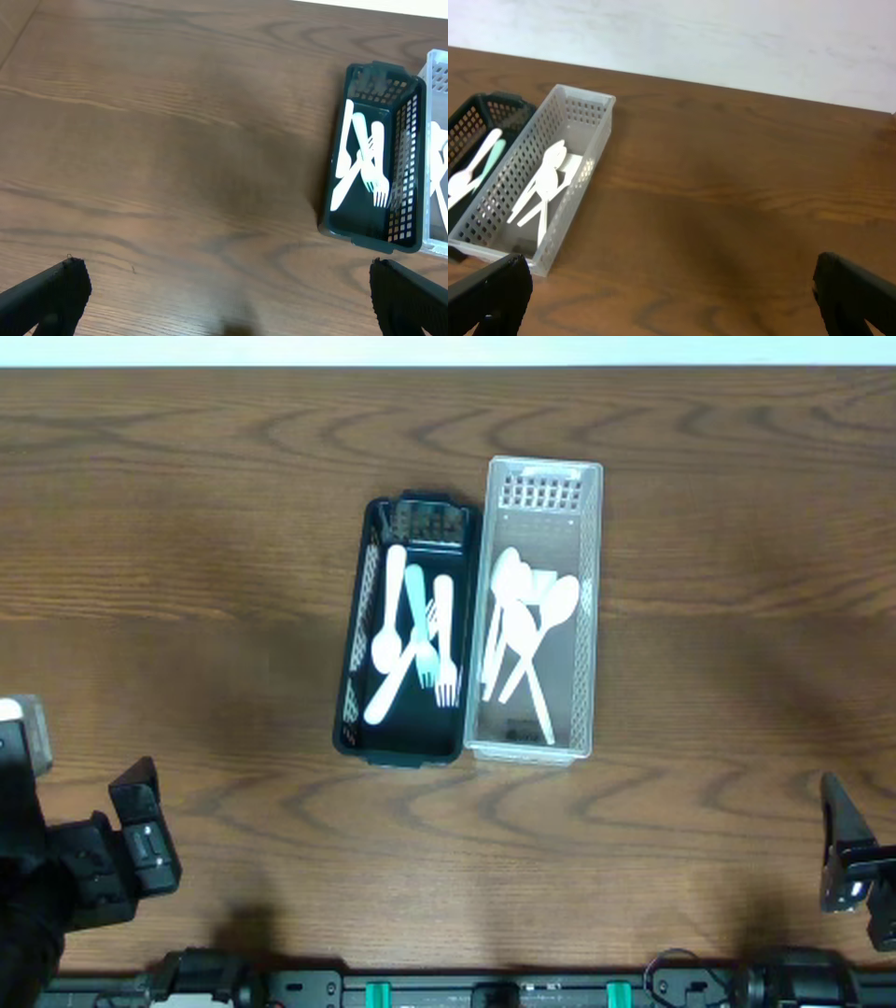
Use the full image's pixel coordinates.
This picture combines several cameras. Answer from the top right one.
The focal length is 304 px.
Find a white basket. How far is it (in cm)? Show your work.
Position in the image: (573, 194)
Endpoints: (502, 158), (583, 195)
Span in the image = sqrt((583 - 502)^2 + (195 - 158)^2) = 89 px
Actual span ≈ 13.9 cm
Distance = focal length * actual span / span in the image = 304 * 13.9 / 89 = 47.5 cm
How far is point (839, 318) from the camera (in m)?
0.082
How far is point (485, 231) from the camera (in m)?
0.454
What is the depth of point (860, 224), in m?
0.559
